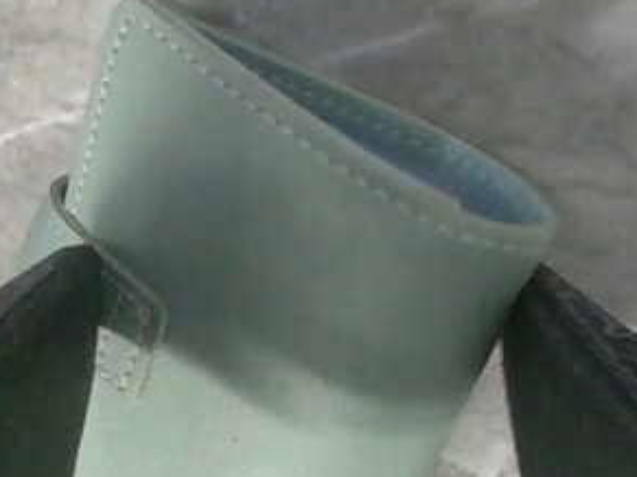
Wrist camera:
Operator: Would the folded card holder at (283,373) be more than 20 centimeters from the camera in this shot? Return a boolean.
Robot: False
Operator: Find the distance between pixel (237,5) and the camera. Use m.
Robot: It's 0.15 meters away.
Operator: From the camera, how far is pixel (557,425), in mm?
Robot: 112 millimeters from the camera.
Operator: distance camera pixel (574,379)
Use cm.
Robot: The camera is 10 centimeters from pixel (574,379).
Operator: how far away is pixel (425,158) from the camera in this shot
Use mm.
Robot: Approximately 138 millimeters.
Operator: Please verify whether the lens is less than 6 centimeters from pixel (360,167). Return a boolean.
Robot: False
